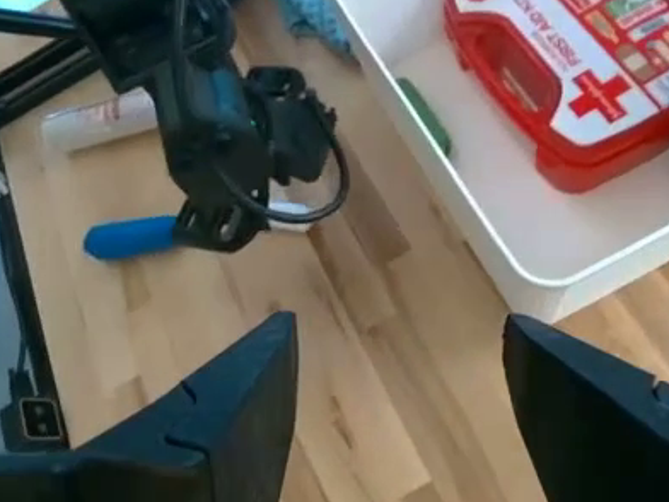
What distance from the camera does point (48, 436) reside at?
1.829 ft

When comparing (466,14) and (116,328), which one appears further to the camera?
(116,328)

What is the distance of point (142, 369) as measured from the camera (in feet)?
1.91

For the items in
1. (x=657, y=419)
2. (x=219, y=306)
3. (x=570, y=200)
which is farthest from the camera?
(x=219, y=306)

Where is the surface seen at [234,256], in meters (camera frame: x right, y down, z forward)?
(-0.107, 0.006, 0.599)

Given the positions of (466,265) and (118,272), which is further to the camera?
(118,272)

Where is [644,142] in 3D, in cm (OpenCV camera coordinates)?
(25.6, -9.0, 44.3)

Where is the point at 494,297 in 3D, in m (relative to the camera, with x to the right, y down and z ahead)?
(0.149, 0.043, 0.509)

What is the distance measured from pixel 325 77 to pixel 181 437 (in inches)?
24.76

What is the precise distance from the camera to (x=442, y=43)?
0.60 metres

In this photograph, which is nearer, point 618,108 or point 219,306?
point 618,108

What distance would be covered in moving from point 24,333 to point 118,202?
0.589 ft

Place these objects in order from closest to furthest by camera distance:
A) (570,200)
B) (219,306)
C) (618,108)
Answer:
(618,108) < (570,200) < (219,306)

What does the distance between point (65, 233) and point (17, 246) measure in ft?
0.23

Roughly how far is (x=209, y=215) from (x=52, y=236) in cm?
37.2

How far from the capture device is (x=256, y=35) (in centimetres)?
70.0

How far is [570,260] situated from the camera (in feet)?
1.60

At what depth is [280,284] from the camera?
57.3cm

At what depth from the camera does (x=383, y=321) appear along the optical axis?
53.0 cm

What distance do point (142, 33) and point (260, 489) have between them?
0.31 m

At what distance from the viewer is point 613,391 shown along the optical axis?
70 mm

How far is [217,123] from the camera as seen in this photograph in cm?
30.7

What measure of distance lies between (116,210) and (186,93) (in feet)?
1.33
